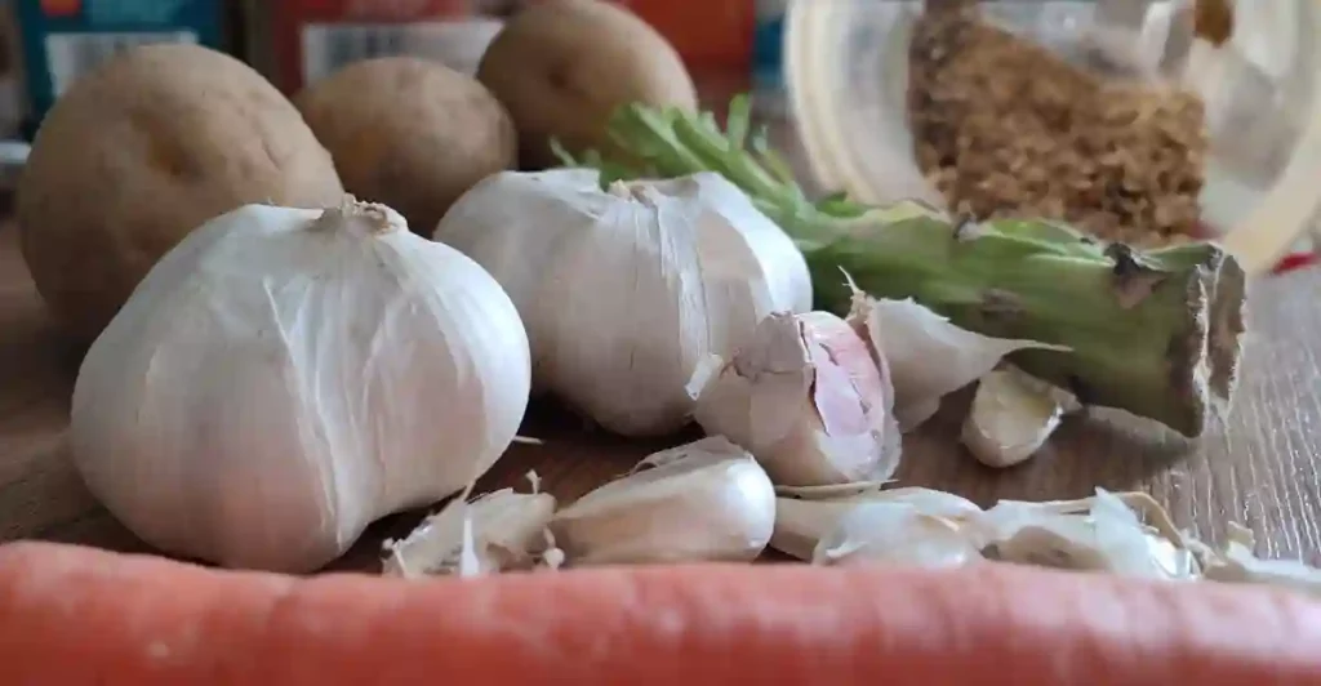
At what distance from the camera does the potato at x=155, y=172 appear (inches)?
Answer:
Close to 10.9 inches.
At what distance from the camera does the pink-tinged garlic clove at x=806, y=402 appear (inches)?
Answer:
Close to 9.8 inches.
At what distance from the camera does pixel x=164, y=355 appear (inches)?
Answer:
Close to 9.0 inches.
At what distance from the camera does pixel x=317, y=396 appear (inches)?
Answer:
Close to 9.0 inches.
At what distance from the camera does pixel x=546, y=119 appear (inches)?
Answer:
Close to 13.9 inches.
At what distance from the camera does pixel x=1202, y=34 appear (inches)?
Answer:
Close to 14.5 inches.
